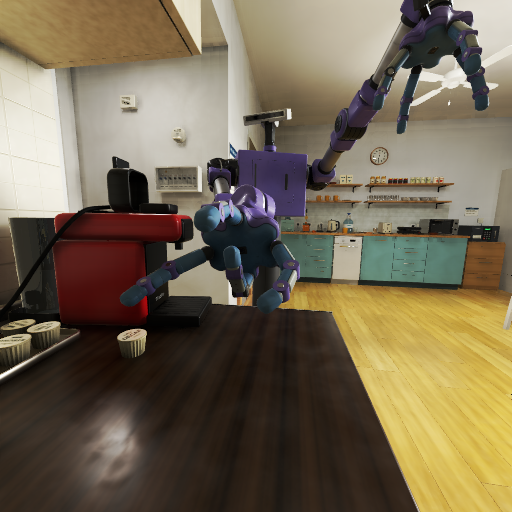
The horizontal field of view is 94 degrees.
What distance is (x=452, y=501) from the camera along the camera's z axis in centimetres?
93.9

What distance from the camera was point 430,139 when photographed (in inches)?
163.09

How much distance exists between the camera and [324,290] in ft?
12.473

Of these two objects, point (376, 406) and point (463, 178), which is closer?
point (376, 406)

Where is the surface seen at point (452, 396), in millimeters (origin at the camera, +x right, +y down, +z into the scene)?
(1249, 893, 1510)

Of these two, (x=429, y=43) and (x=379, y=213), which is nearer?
(x=429, y=43)

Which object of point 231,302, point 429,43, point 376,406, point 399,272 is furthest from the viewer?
point 399,272

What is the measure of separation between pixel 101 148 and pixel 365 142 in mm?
4153

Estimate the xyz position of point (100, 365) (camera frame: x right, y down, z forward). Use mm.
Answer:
(-200, 141, 305)

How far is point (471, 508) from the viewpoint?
0.917 meters

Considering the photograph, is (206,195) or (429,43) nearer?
(429,43)

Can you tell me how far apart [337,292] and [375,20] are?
3104mm

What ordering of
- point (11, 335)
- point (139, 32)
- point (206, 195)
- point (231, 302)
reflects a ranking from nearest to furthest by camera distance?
point (11, 335), point (139, 32), point (206, 195), point (231, 302)

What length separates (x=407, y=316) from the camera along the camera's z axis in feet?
9.163

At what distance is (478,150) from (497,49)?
214.2cm

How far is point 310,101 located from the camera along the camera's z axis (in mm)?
3524

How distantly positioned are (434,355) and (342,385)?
229.6 centimetres

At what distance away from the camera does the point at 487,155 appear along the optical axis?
13.299ft

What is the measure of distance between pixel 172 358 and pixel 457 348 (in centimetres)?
267.4

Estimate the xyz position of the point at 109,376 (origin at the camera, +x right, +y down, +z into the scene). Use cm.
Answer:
(-17.5, 14.4, 28.4)

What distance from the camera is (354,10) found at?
6.559 ft

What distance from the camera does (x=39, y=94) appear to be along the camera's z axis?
0.490 meters

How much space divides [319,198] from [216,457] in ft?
14.703
